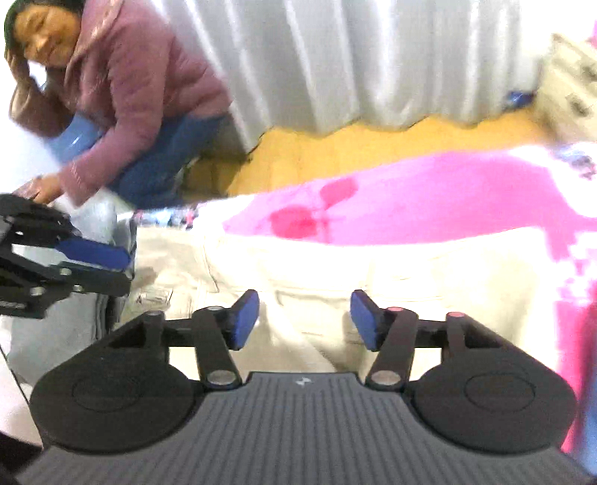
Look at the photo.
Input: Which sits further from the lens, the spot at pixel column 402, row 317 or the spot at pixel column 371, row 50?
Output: Farther: the spot at pixel column 371, row 50
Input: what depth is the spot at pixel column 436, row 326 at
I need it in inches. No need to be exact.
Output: Around 3 inches.
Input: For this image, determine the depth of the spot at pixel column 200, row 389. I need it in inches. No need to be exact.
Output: I'd say 2 inches.
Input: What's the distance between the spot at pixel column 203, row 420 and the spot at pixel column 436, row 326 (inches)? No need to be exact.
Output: About 3 inches apart.
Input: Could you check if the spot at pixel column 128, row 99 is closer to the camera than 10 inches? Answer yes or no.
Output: No.
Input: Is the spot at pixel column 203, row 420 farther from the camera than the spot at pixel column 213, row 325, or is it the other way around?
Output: Farther: the spot at pixel column 213, row 325
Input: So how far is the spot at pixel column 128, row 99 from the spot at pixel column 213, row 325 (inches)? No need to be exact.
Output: My estimate is 23 inches.
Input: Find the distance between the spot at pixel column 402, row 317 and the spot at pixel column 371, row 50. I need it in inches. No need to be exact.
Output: It comes to 38 inches.
